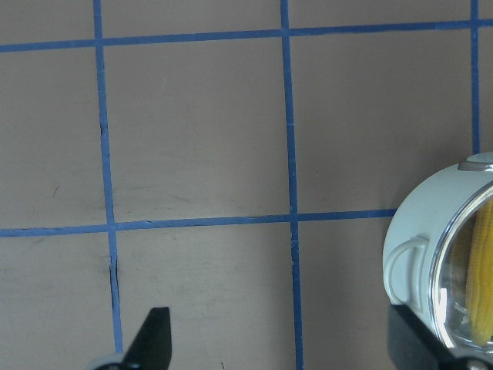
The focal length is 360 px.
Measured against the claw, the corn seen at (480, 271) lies right.
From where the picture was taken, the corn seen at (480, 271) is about 396 millimetres away.
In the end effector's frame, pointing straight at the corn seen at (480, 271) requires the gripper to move down.
